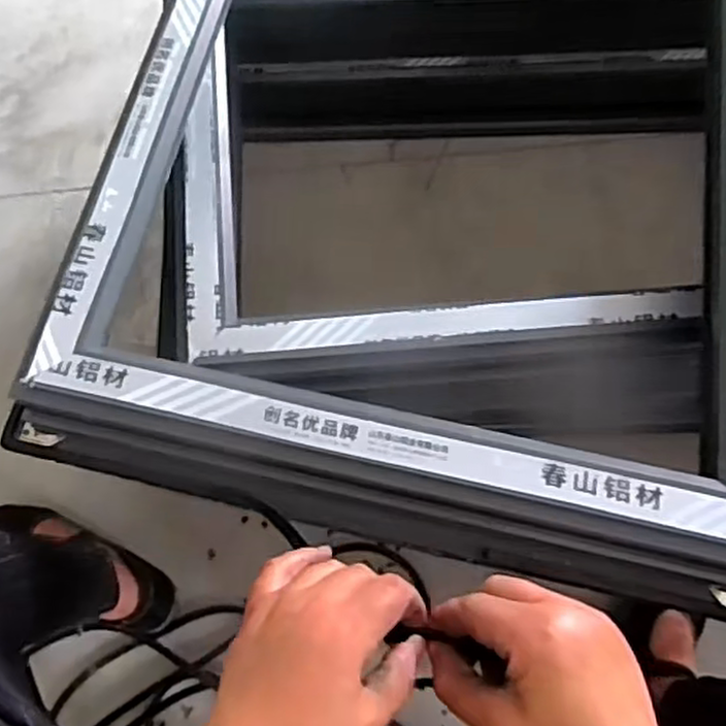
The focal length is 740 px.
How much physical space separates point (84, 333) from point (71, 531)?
472 mm

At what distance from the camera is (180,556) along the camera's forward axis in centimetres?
92.0

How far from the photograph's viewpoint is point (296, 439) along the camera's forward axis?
1.547 feet

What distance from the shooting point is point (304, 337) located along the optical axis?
0.58 m

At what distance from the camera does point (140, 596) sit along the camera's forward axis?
796 millimetres

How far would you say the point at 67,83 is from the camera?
1.13 m

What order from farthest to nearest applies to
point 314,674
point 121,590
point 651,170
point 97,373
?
point 651,170, point 121,590, point 97,373, point 314,674

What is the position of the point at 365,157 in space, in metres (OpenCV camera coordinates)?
(-0.002, -0.313, 1.096)

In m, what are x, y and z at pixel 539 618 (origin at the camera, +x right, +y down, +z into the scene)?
(0.082, 0.121, 0.375)

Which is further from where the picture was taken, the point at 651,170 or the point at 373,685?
the point at 651,170

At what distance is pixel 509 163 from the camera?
111.8cm

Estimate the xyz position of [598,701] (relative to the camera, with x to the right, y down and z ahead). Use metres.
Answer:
(0.104, 0.152, 0.359)

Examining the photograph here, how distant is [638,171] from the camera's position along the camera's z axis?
106.7 cm

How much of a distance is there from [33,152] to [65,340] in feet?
2.45

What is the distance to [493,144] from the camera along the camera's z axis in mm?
1116

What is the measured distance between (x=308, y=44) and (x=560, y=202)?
436mm

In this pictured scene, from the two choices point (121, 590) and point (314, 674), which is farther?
point (121, 590)

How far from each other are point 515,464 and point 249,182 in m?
0.71

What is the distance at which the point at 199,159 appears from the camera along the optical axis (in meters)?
0.63

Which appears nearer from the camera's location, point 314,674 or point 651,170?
point 314,674

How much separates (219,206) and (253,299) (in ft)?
1.46

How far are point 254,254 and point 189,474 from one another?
578 millimetres

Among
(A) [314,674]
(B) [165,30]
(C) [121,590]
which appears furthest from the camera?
(C) [121,590]
